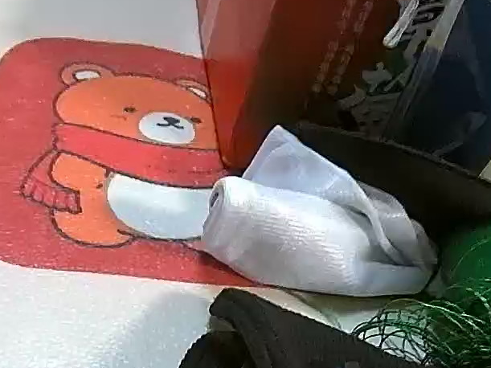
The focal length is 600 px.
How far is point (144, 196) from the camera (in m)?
0.230
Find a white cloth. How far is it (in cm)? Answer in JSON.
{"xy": [297, 223], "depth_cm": 19.5}
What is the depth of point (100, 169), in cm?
23.3
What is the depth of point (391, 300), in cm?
22.5
